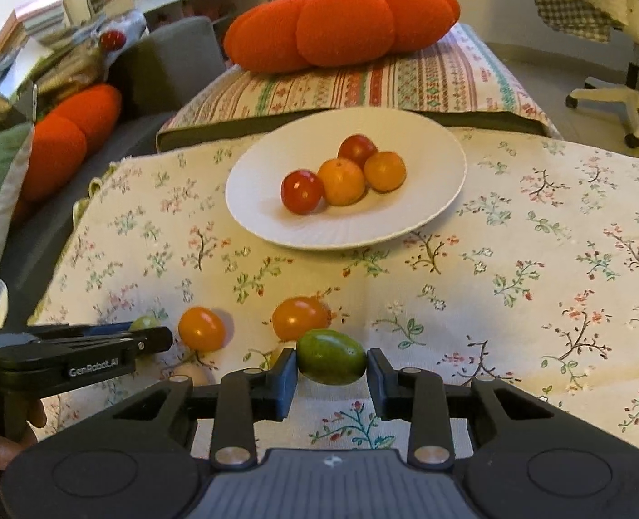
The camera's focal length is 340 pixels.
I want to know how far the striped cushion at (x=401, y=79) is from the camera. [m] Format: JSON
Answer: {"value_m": 0.361}
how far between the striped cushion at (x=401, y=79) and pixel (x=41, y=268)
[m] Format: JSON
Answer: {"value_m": 0.535}
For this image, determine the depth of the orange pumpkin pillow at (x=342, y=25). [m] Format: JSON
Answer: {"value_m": 0.327}
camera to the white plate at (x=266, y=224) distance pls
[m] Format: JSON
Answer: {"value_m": 0.259}
